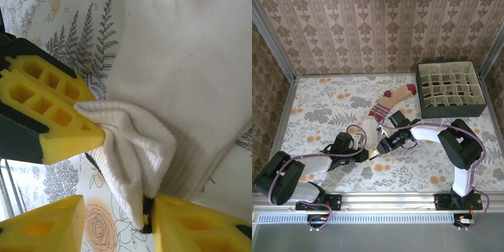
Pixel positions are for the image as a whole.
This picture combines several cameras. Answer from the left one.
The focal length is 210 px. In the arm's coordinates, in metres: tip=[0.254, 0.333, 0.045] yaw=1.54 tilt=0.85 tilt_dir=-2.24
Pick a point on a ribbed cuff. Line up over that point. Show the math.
Ribbed cuff: at (129, 141)
Where the gripper would land: (123, 201)
Offset right in the picture ≈ -0.004 m
Offset up in the picture ≈ 0.027 m
Picture right, in the arm's axes = (cos(yaw), sin(yaw)) = (cos(1.54), sin(1.54)) = (0.031, 1.000)
Picture up, in the arm's axes = (-sin(yaw), cos(yaw)) = (-1.000, 0.031)
Move = offset right * picture right + offset up * picture up = -0.004 * (0.031, 1.000) + 0.027 * (-1.000, 0.031) = (-0.027, -0.003) m
New position = tip + move = (0.254, 0.333) + (-0.027, -0.003) = (0.227, 0.330) m
Length of the move = sqrt((-0.027)^2 + (-0.003)^2) = 0.027 m
Lined up to begin with (within 0.02 m)? 0.027 >= 0.02, so no
